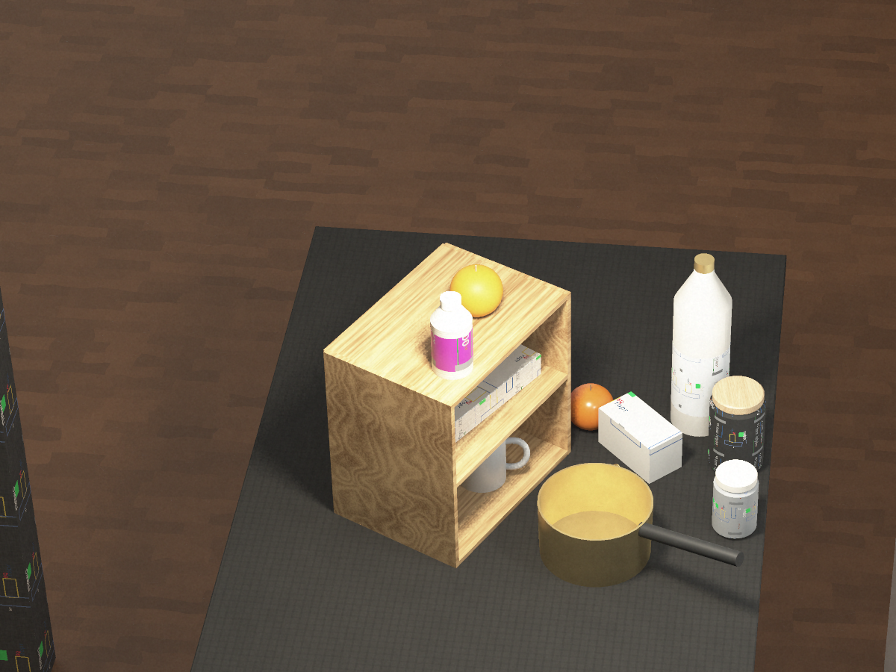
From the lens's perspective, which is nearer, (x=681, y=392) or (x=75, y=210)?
(x=681, y=392)

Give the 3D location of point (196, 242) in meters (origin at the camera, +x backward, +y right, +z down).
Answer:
(-6.663, -0.554, -0.207)

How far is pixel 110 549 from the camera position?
5894mm

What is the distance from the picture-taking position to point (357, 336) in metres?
4.383

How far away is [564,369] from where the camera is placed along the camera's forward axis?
454.0 centimetres

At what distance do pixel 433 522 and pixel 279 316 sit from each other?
6.827 ft

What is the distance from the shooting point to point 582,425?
4.658 meters

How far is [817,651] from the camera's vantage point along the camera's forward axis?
5.626 meters

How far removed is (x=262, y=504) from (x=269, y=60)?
2.803 metres

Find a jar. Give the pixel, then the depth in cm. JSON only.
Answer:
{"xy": [736, 422], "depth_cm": 451.4}

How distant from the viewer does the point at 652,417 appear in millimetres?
4599

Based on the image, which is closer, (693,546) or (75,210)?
(693,546)

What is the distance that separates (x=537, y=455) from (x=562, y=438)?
0.149 ft

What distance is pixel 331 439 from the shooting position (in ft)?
14.625

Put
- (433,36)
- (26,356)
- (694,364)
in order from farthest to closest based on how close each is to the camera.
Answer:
(433,36) → (26,356) → (694,364)

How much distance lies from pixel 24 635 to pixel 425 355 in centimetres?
146.1

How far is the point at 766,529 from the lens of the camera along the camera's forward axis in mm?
5889

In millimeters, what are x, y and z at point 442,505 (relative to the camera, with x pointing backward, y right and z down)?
(-4388, -8, 247)
